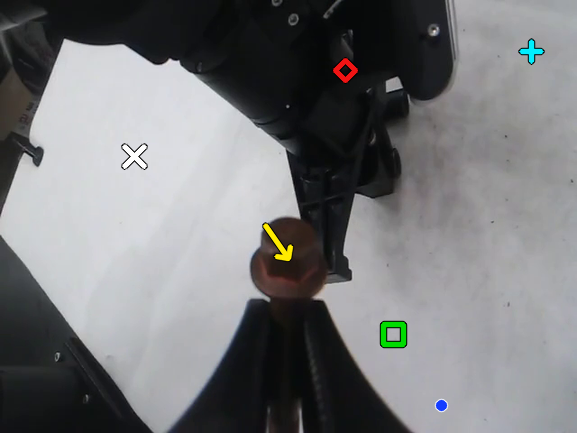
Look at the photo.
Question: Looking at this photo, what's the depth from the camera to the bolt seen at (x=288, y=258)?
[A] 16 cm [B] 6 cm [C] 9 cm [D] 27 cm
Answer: C

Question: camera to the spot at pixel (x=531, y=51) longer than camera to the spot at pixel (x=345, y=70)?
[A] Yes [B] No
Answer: A

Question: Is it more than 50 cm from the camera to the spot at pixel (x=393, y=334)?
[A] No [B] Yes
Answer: A

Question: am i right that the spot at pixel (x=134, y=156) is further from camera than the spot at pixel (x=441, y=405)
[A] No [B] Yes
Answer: B

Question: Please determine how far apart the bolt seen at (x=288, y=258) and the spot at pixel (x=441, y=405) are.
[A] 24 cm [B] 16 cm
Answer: A

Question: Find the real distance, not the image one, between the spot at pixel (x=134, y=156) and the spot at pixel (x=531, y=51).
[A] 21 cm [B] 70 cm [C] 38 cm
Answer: C

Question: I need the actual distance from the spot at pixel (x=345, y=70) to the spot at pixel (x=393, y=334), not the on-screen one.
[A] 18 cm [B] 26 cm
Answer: A

